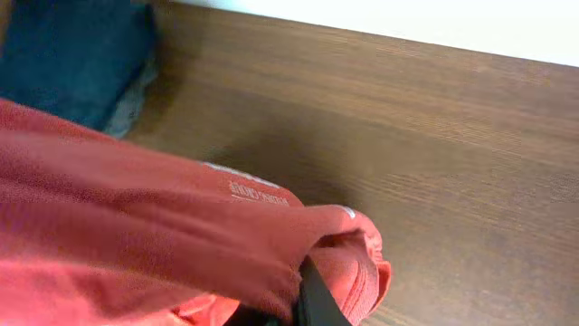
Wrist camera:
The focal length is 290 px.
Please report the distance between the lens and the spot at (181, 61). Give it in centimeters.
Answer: 53.4 centimeters.
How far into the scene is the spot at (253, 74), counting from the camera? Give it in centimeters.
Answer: 49.8 centimeters.
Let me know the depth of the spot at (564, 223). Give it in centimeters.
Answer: 36.0 centimeters.
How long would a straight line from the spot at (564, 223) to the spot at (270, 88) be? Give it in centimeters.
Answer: 43.8 centimeters.
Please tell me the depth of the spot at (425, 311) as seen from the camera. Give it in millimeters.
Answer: 362 millimeters.
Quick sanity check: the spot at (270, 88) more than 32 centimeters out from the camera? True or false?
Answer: True.
